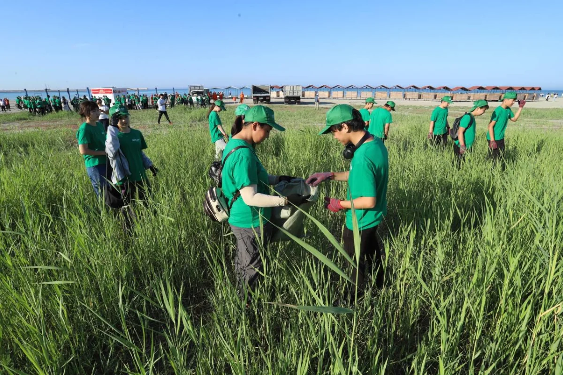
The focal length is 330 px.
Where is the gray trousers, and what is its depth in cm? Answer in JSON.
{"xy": [249, 255], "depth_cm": 211.0}
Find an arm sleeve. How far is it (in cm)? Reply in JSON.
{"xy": [260, 198], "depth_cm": 193.5}
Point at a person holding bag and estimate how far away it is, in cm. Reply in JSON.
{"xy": [251, 195], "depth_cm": 194.8}
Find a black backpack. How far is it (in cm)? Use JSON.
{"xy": [216, 193], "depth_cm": 221.0}
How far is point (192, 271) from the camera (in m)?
2.542
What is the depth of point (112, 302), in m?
2.045
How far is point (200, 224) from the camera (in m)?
2.993
